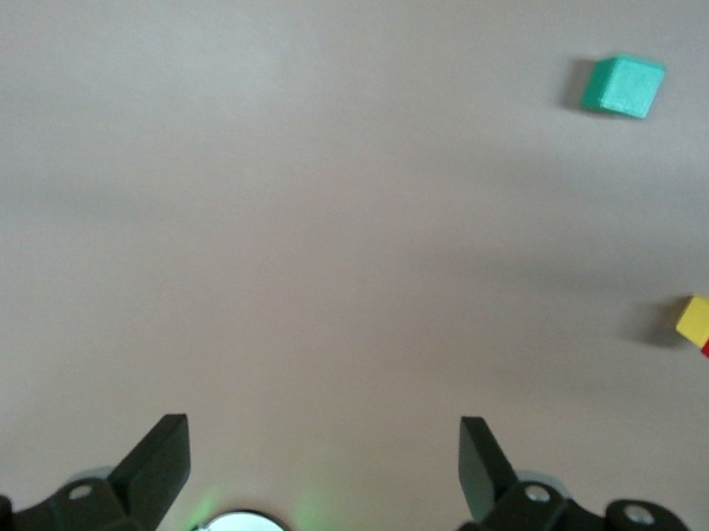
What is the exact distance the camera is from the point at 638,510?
0.313 feet

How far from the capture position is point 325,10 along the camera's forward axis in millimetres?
491

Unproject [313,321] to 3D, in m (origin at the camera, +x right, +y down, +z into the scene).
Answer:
(-0.054, 0.075, 0.608)

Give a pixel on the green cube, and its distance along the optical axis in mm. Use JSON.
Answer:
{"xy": [621, 87], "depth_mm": 454}

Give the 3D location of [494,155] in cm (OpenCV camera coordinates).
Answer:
(16.1, -12.6, 52.8)

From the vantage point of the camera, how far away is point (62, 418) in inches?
26.96

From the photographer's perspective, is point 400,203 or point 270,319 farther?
point 270,319

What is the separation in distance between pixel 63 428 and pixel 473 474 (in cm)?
75.8

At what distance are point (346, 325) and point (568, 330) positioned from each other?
287mm

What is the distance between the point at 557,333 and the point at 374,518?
1.320 ft

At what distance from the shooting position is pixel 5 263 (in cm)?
60.9

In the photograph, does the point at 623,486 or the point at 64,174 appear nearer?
the point at 64,174

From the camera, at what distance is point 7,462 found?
2.359 feet

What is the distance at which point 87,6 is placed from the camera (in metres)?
0.503

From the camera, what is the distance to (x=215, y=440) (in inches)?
26.73

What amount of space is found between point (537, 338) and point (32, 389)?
0.725 metres

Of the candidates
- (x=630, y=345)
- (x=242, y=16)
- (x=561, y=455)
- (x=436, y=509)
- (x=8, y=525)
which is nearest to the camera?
(x=8, y=525)

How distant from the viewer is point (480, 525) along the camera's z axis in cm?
8.8
